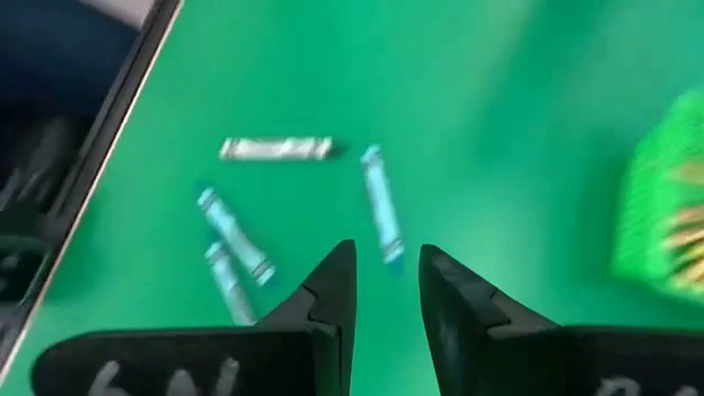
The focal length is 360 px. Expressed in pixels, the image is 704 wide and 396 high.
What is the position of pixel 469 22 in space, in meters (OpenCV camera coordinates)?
(0.089, -0.140, 0.279)

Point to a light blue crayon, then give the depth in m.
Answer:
(381, 206), 0.249 m

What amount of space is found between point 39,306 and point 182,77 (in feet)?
0.64

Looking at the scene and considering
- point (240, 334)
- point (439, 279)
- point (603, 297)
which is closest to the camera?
point (240, 334)

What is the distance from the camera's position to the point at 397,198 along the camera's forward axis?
0.25 meters

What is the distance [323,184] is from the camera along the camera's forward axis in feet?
0.84

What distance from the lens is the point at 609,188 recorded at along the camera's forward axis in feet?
0.81

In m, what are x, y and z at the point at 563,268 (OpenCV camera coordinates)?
(0.139, 0.046, 0.237)

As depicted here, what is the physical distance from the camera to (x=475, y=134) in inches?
10.24

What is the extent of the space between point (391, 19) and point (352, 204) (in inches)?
6.03

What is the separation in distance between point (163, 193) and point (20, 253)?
9.0cm

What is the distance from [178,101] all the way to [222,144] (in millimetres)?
53

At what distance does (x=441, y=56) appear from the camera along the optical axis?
0.27 m

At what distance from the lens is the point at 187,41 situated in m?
0.29

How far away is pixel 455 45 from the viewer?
276mm

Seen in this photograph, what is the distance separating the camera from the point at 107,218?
259 millimetres

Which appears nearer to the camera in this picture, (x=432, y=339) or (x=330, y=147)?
(x=432, y=339)

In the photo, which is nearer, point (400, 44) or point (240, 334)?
point (240, 334)
